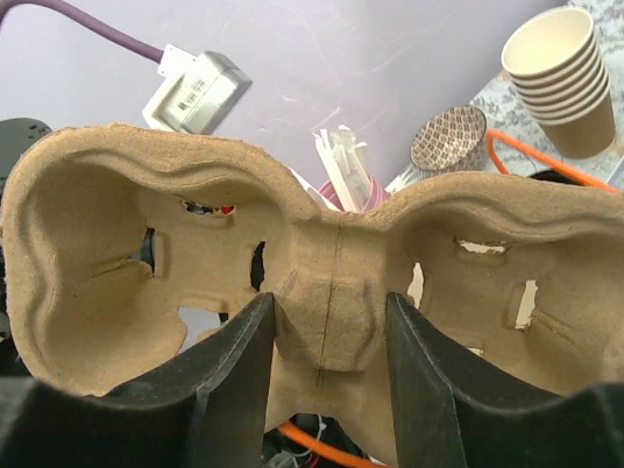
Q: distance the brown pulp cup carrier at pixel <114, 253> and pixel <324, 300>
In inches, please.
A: approx. 3.4 inches
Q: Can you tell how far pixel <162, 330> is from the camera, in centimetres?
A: approx. 18.5 centimetres
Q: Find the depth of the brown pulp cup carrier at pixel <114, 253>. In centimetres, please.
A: approx. 17.4 centimetres
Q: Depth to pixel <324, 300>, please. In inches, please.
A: approx. 5.5 inches
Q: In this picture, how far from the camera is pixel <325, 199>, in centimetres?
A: approx. 58.5 centimetres
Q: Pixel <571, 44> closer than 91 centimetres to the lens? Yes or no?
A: yes
